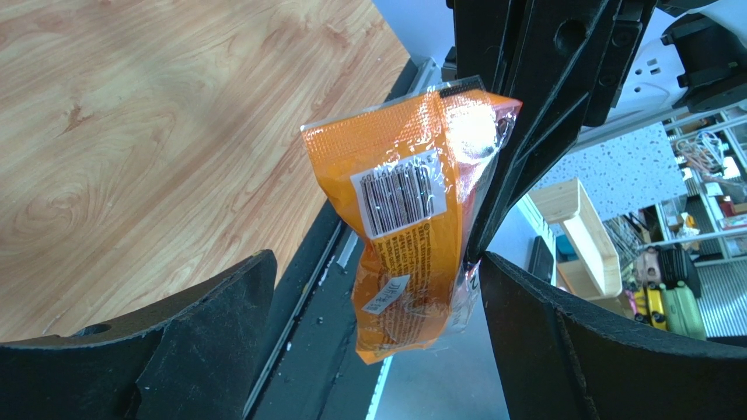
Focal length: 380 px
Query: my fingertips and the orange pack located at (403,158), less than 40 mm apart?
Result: No
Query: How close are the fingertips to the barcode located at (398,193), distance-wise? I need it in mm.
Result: roughly 54 mm
